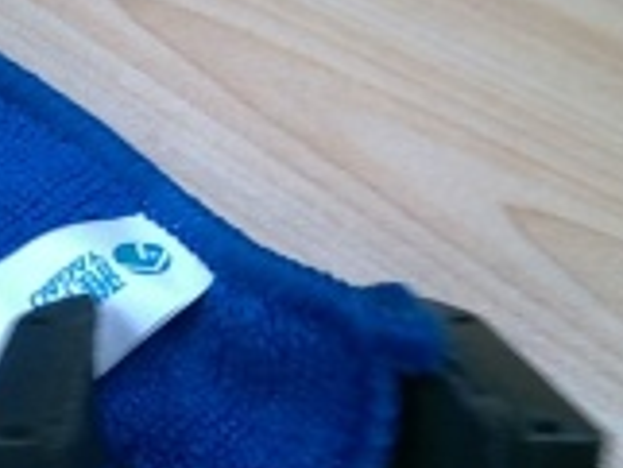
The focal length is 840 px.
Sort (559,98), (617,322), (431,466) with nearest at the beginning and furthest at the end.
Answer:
1. (431,466)
2. (617,322)
3. (559,98)

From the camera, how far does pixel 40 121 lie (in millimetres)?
108

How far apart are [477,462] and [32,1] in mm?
114

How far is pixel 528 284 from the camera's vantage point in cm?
12.8

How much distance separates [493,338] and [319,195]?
0.166ft

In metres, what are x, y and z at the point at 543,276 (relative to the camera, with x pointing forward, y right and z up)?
(0.129, 0.033, -0.007)

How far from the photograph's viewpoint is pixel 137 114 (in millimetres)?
136

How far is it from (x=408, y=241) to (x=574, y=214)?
2.6cm

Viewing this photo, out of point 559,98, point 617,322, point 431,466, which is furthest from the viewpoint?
point 559,98

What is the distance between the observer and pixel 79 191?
10.1cm

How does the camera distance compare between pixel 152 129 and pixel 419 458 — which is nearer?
pixel 419 458

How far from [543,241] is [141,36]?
7.3 centimetres

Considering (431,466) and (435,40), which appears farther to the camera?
(435,40)

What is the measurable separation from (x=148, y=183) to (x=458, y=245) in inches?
2.00

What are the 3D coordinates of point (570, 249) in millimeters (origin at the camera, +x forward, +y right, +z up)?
(132, 37, -3)

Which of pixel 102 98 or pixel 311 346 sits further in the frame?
pixel 102 98

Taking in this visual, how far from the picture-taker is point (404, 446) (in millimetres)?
85

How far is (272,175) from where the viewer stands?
0.133 meters

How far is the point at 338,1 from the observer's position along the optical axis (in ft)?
0.504

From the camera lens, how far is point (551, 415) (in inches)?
2.82

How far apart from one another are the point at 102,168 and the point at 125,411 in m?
0.032

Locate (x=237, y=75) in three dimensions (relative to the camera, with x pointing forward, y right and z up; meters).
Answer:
(0.142, -0.013, 0.026)

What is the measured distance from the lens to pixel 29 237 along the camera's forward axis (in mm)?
96
